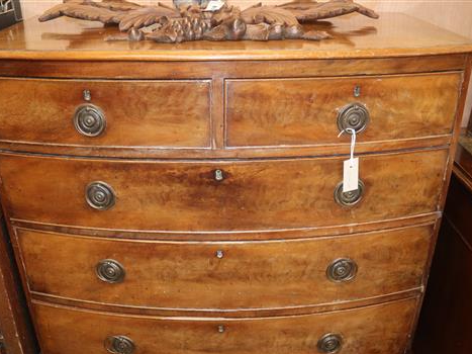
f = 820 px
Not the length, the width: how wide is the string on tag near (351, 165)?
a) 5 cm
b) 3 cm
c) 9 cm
b
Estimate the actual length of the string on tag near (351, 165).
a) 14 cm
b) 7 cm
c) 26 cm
a
